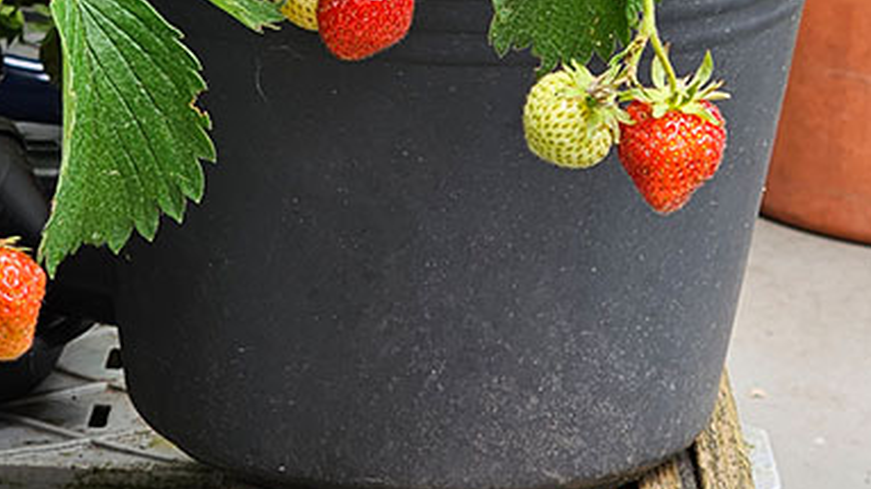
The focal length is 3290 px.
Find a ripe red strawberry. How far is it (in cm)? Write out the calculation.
Pixel: (674, 139)
Endpoints: (653, 205), (706, 55)
Size in the image = sqrt((706 - 653)^2 + (205 - 55)^2) = 159 px
True size: about 4.4 cm
Distance from the camera = focal length * true size / size in the image = 3290 * 4.4 / 159 = 91.0 cm
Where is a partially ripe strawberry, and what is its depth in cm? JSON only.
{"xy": [365, 3], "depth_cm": 96.4}
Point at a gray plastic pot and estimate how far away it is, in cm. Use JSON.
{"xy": [410, 148], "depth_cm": 104.8}
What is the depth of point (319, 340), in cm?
107.6
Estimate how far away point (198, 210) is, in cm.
107.5
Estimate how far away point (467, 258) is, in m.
1.062
